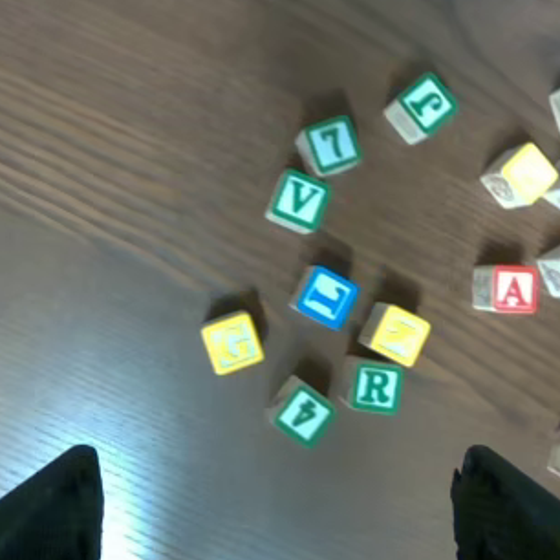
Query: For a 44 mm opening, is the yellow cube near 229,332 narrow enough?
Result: yes
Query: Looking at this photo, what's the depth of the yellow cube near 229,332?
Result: approx. 357 mm
